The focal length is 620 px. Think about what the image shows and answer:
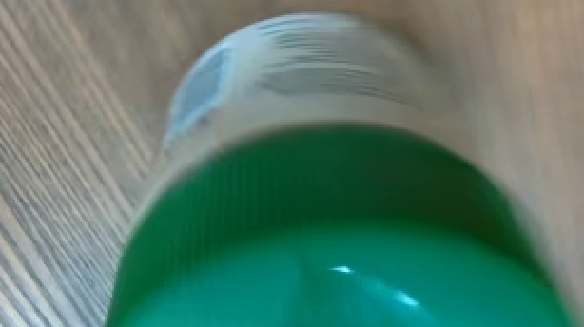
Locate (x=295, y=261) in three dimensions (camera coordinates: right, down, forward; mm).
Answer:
(0, 12, 77)

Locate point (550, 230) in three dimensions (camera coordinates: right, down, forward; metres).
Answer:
(0.077, 0.020, 0.184)

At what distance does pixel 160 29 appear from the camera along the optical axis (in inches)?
5.85

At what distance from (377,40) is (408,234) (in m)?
0.09

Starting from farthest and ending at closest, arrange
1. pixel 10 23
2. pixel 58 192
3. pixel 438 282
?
1. pixel 58 192
2. pixel 10 23
3. pixel 438 282

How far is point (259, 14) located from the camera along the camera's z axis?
0.15m

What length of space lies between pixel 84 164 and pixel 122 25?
40 mm

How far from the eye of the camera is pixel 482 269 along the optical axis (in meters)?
0.08

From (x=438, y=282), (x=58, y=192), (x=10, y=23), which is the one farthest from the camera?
(x=58, y=192)

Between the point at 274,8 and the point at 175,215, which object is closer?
the point at 175,215

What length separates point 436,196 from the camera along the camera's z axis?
83mm

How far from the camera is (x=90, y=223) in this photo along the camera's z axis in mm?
173

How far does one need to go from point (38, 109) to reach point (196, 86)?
44mm

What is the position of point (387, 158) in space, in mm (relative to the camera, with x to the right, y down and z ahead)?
(13, -1, 87)

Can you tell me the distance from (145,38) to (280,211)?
3.38 inches

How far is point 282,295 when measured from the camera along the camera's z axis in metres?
0.08

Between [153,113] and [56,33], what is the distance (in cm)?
3.0

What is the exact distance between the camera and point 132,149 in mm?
163

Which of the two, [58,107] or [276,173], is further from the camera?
[58,107]

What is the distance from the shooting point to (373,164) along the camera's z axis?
0.09m

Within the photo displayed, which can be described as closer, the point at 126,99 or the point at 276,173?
the point at 276,173

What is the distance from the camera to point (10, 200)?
6.62 inches
